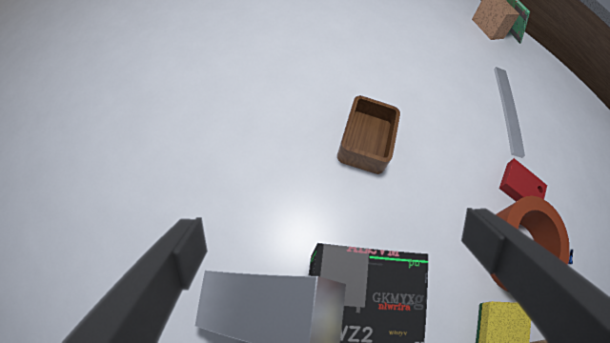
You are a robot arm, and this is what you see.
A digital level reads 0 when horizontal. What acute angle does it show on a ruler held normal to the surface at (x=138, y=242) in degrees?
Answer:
around 90 degrees
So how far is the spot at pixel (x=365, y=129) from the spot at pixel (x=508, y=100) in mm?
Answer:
around 266 millimetres
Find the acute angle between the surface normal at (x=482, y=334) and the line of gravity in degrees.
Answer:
around 89 degrees
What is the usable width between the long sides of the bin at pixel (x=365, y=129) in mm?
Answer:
around 49 millimetres
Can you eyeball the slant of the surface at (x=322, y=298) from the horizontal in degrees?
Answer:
around 49 degrees
